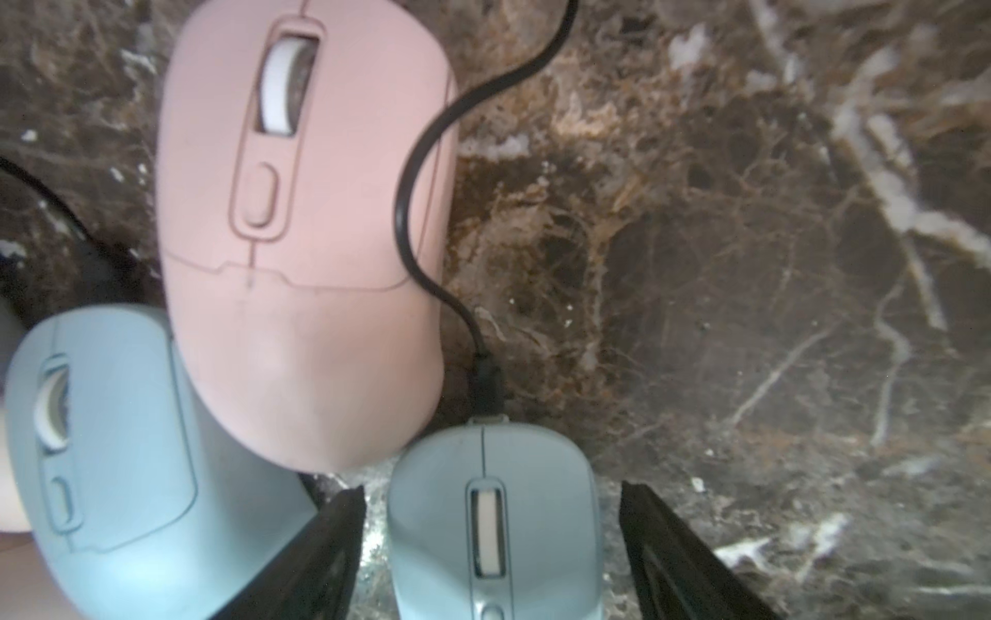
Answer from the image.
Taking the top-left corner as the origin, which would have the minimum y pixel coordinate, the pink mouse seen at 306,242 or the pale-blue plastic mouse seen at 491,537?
The pink mouse.
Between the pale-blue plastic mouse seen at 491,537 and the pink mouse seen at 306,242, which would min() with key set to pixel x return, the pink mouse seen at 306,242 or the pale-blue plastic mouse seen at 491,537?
The pink mouse.
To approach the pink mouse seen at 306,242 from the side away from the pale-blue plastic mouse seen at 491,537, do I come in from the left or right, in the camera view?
Left.
